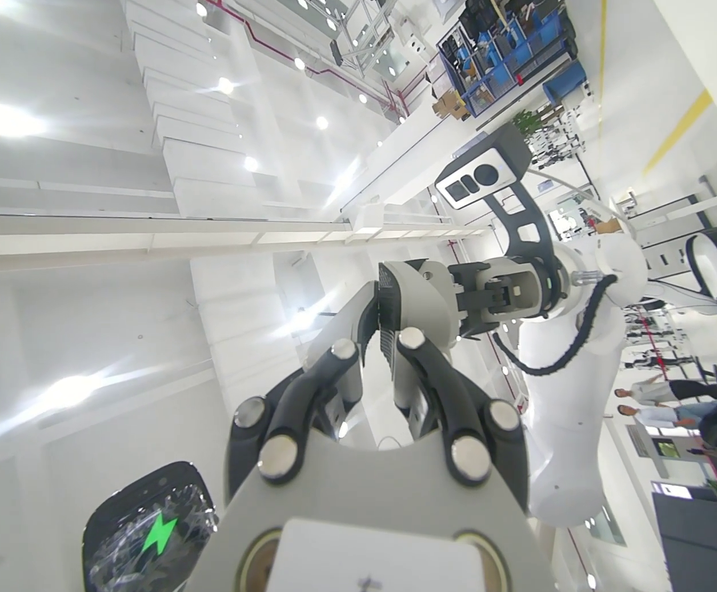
[request] Point <203, 135> vs point <283, 403>: how much deeper into the scene is the first?
A: 1.94 meters
B: 3.99 meters
C: 2.78 meters
[reply] B
[request] Based on this photo, what's the distance between point <589, 175> and point <202, 123>?
A: 3.57 meters
B: 7.48 meters
[reply] B
[request] Estimate the distance that separates point <115, 448> and point <118, 32>.
A: 8.81 meters
B: 5.91 meters
C: 13.13 meters
D: 19.58 meters
[reply] B
[request] Tell me how far into the scene point <589, 175> sits, measured from the camera.
A: 10.04 meters
B: 4.87 meters
[reply] B
